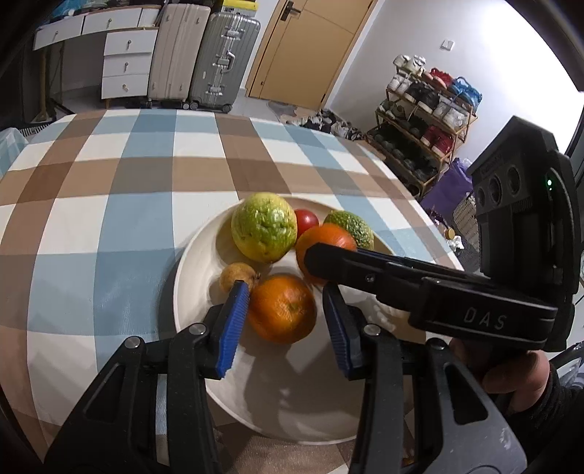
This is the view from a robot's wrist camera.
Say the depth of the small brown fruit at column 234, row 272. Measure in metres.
Depth: 0.156 metres.

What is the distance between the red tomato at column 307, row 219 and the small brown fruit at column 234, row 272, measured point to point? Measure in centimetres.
About 9.1 centimetres.

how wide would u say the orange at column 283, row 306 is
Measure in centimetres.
Approximately 4.5 centimetres.

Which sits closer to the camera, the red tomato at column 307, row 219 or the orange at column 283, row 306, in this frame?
Closer: the orange

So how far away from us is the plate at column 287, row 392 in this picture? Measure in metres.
Maybe 0.132 metres.

